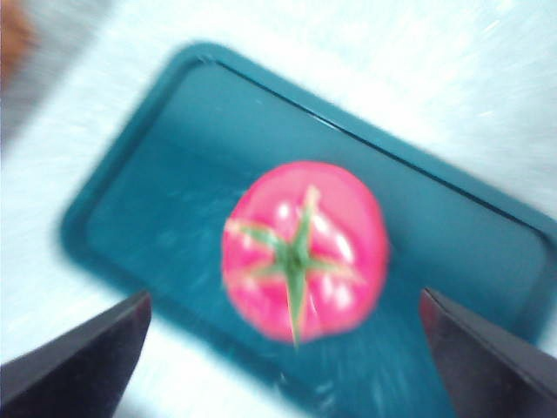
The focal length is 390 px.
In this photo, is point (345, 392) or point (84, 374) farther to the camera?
point (345, 392)

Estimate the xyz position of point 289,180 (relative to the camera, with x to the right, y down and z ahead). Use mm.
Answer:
(2, -11, 159)

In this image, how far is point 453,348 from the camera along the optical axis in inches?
4.01

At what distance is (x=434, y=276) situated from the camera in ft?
0.706

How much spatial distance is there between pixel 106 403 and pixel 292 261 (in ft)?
0.259

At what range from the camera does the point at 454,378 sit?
0.337 ft

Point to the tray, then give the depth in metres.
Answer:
(157, 173), 0.234 metres

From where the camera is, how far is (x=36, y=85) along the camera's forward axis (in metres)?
0.251

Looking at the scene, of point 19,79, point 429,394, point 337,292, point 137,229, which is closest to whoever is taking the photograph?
point 337,292

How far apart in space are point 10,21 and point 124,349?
0.232 metres

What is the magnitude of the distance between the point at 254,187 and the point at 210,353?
0.344 feet

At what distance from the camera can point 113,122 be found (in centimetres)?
24.4

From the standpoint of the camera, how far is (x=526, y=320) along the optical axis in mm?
209

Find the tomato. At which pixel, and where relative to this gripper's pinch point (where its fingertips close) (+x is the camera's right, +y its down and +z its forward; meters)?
(302, 251), offset (0.006, -0.013, 0.031)

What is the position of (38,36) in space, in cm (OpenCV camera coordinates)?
(-16.1, -11.2, 25.7)

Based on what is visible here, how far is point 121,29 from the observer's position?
0.833ft

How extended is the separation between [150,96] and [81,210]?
0.079m

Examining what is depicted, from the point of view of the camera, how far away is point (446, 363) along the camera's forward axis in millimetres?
106
